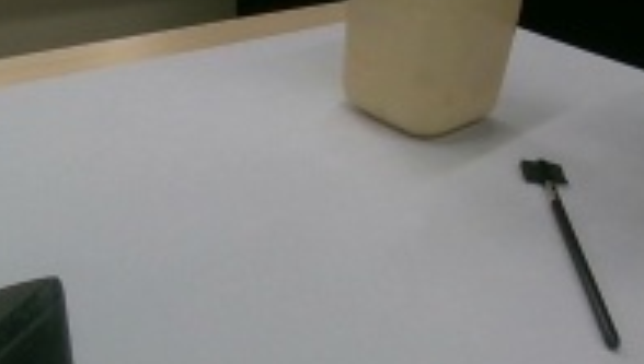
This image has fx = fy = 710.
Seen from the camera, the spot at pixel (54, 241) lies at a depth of 12.1 inches.
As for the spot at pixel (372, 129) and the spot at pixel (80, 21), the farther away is the spot at pixel (80, 21).
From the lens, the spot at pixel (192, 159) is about 15.2 inches away.
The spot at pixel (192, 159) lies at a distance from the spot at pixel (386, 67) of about 5.0 inches.
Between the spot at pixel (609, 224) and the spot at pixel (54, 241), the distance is 10.7 inches.
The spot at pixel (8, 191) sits 13.4 inches from the camera.
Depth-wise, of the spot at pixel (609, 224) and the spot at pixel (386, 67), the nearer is the spot at pixel (609, 224).
